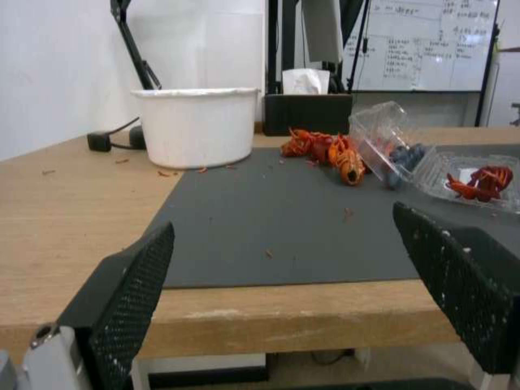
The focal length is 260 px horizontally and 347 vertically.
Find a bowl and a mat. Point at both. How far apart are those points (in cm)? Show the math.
Bowl: pixel (195, 125), depth ≈ 39.1 cm
Mat: pixel (260, 216), depth ≈ 27.3 cm
Offset in the image plane ≈ 13.4 cm
Depth offset = 39.1 − 27.3 = 11.8 cm
Total distance = √(offset in the image plane² + depth offset²) = √(13.4² + 11.8²) = 17.9 cm
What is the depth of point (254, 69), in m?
0.715
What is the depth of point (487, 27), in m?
2.396
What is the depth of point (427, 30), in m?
2.364
